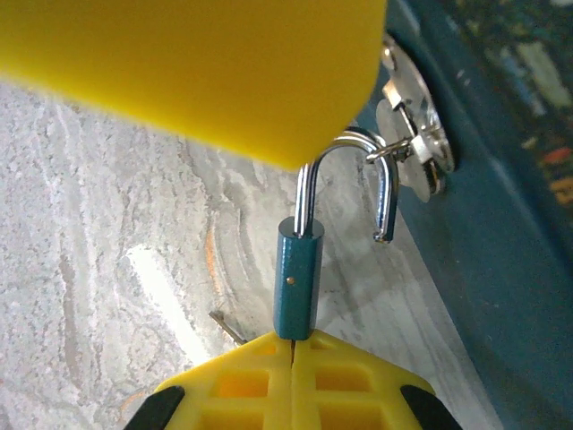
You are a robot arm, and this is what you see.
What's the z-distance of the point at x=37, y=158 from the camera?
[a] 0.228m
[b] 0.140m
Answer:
[b] 0.140m
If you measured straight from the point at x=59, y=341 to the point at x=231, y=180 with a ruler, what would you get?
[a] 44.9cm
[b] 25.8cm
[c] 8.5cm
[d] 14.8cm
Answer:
[c] 8.5cm
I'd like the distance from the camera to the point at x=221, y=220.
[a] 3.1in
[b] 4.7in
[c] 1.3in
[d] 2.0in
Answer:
[b] 4.7in
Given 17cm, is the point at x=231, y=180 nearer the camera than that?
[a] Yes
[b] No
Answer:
[a] Yes
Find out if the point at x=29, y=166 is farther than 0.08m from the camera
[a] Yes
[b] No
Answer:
[a] Yes
